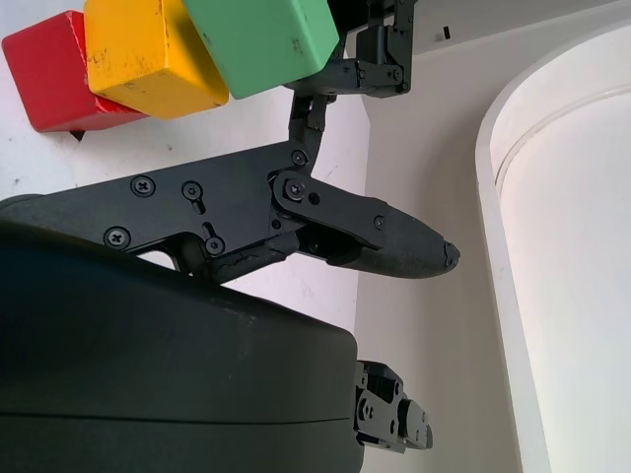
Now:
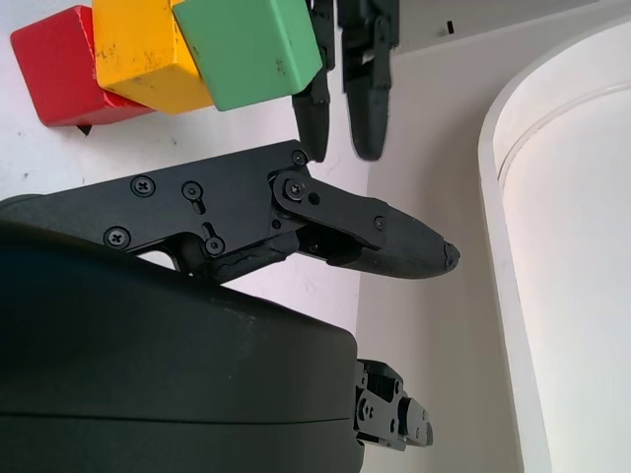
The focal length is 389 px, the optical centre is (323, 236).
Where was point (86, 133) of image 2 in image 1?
[78, 139]
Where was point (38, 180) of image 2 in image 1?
[30, 186]
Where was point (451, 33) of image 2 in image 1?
[447, 38]
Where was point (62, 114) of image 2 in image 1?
[54, 120]
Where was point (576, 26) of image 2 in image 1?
[572, 30]
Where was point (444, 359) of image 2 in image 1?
[442, 363]
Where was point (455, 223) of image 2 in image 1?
[454, 227]
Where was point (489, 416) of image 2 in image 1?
[488, 421]
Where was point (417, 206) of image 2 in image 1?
[416, 208]
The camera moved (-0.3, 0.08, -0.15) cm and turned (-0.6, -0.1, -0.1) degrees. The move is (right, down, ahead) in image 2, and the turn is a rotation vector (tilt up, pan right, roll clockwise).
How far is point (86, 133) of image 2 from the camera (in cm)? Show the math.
Match in image 1: (78, 139)
Lens distortion: small
With the camera's turn undone = (78, 139) rotated by (0.6, 0.1, 0.1) degrees = (78, 134)
Parallax in x = 78 - 86 = -8 px, too small to triangulate
Depth by eye ≈ 23.4 cm
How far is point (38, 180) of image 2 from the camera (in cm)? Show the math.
Match in image 1: (30, 186)
Lens distortion: small
With the camera's turn undone = (30, 186) rotated by (0.6, 0.1, 0.1) degrees = (31, 181)
Parallax in x = 31 - 38 = -7 px, too small to triangulate
Depth by eye ≈ 20.6 cm
